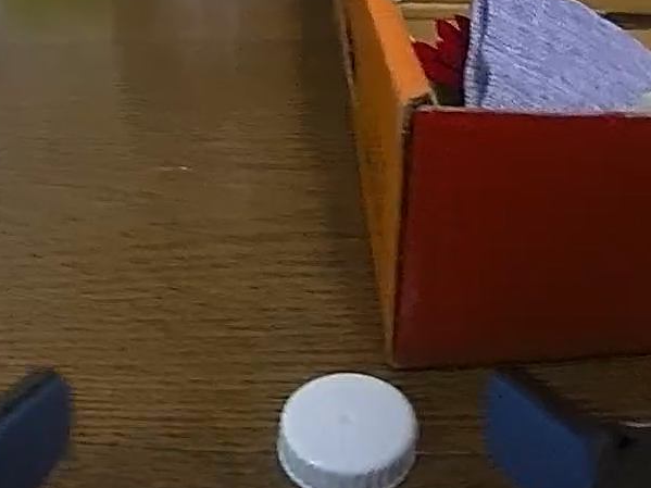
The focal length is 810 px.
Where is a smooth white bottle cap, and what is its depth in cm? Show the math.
Pixel: (346, 437)
Endpoints: (277, 438), (417, 438)
Size in pixels = 417 - 277 = 140 px
Physical size ≈ 2.9 cm
Distance from the camera = focal length × physical size / size in pixels = 810 × 2.9 / 140 = 16.8 cm
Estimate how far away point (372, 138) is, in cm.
21.8
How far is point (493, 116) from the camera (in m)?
0.150
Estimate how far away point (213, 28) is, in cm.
37.8
